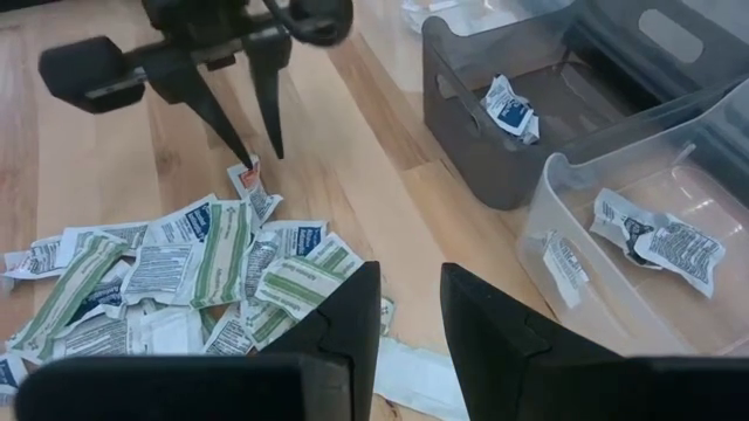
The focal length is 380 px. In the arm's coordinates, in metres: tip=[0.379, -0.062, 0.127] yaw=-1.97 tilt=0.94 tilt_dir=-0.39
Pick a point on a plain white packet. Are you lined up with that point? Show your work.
Plain white packet: at (409, 377)
Where the gripper would land, going straight down: (395, 370)
Offset right in the image ~ 0.008 m
Offset up in the image ~ -0.003 m
Image right, in the arm's axes = (cos(yaw), sin(yaw)) = (cos(-1.97), sin(-1.97)) = (-0.389, -0.921)
Image up, in the arm's axes = (-sin(yaw), cos(yaw)) = (0.921, -0.389)
Move = offset right * image right + offset up * image up = 0.008 * (-0.389, -0.921) + (-0.003) * (0.921, -0.389) = (-0.006, -0.006) m
Target = tip + move = (0.379, -0.062) + (-0.006, -0.006) = (0.373, -0.068) m
Distance to move = sqrt((-0.006)**2 + (-0.006)**2) = 0.008 m
Lined up (within 0.02 m)? 0.008 < 0.02, so yes
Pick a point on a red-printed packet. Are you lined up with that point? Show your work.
Red-printed packet: at (251, 181)
Where the gripper would land, going straight down: (395, 370)
Offset right in the image ~ -0.109 m
Offset up in the image ~ 0.137 m
Image right, in the arm's axes = (cos(yaw), sin(yaw)) = (cos(-1.97), sin(-1.97)) = (-0.389, -0.921)
Image up, in the arm's axes = (-sin(yaw), cos(yaw)) = (0.921, -0.389)
Move = offset right * image right + offset up * image up = -0.109 * (-0.389, -0.921) + 0.137 * (0.921, -0.389) = (0.169, 0.047) m
Target = tip + move = (0.379, -0.062) + (0.169, 0.047) = (0.548, -0.015) m
Distance to move = sqrt(0.169**2 + 0.047**2) = 0.175 m
Lined up (within 0.02 m)? 0.175 >= 0.02, so no
